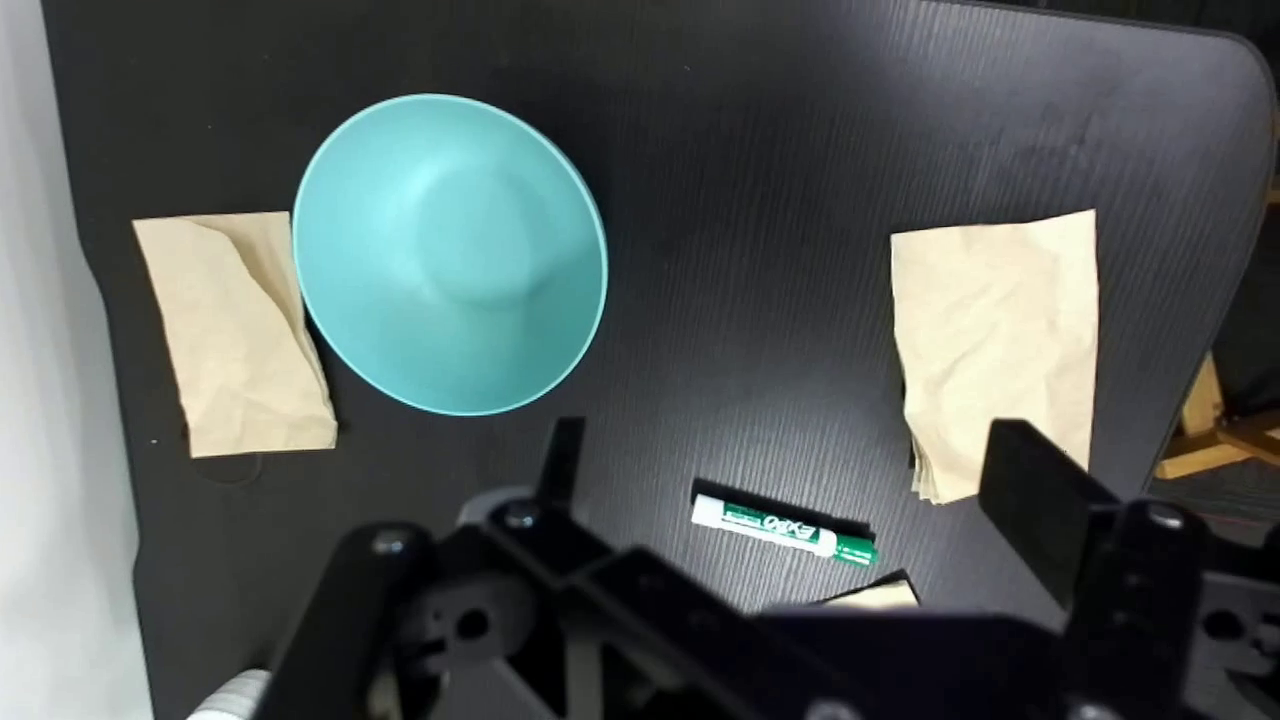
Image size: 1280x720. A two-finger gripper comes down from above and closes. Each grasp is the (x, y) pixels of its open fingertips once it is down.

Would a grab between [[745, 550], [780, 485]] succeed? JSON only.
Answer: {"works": true}

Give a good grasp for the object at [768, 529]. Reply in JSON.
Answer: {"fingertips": [[771, 545], [787, 501]]}

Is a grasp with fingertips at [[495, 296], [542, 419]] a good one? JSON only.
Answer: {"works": true}

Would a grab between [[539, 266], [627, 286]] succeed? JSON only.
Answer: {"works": true}

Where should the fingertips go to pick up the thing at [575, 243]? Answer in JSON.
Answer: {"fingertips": [[457, 428], [469, 308]]}

